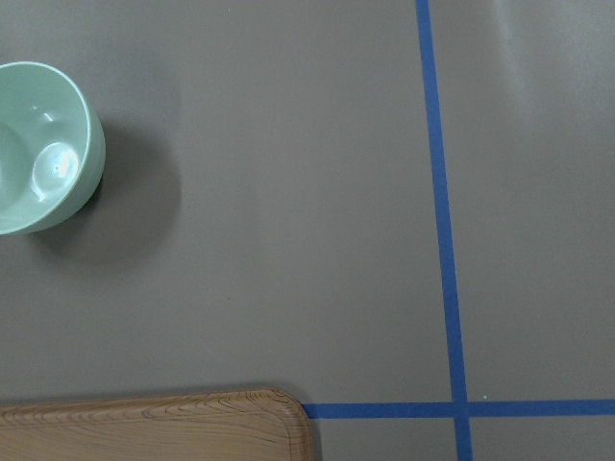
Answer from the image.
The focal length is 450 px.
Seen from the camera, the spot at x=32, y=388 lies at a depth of 35 cm.
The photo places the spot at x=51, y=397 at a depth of 35 cm.
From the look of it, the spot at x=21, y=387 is 35 cm from the camera.
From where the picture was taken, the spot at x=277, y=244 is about 34 cm away.
